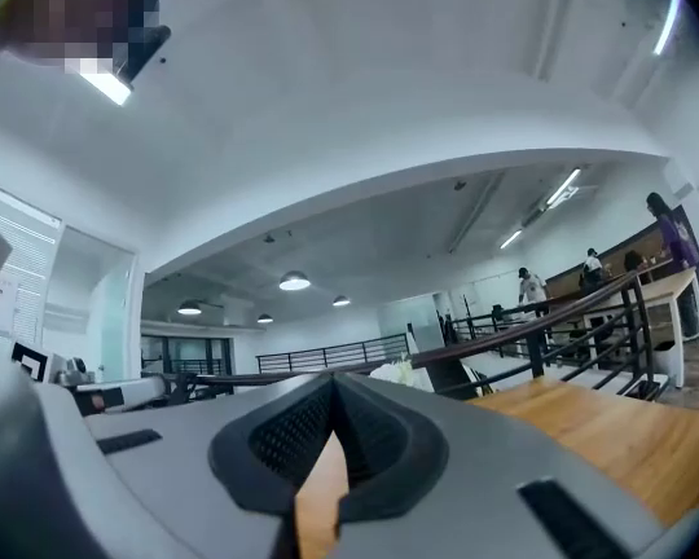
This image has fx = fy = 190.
Q1. What's the spatial distance between pixel (x=429, y=260) and pixel (x=462, y=223) in feet? Answer in JSON.
A1. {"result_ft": 6.3}

Q2. Which is closer to the camera if you compare pixel (x=322, y=96) and pixel (x=417, y=379)? Answer in JSON.
A2. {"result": "pixel (x=417, y=379)"}

Q3. Which one is more distant from the lens: pixel (x=431, y=205) or pixel (x=228, y=225)? Answer in JSON.
A3. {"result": "pixel (x=431, y=205)"}

Q4. Can you tell if pixel (x=320, y=218) is more than 28ft away from the camera? Answer in JSON.
A4. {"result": false}

Q5. What's the range from the camera to pixel (x=429, y=260) in feet? Answer in JSON.
A5. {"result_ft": 21.6}

